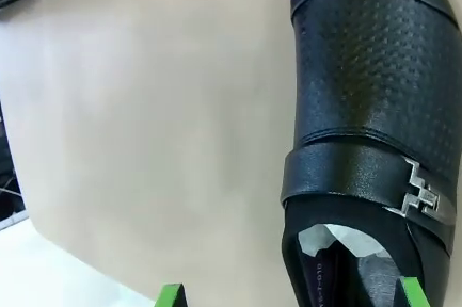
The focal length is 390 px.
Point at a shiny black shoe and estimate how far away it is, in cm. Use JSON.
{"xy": [373, 161], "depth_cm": 15.9}
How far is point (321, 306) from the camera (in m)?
0.20
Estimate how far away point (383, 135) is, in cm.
16.2
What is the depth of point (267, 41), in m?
0.25
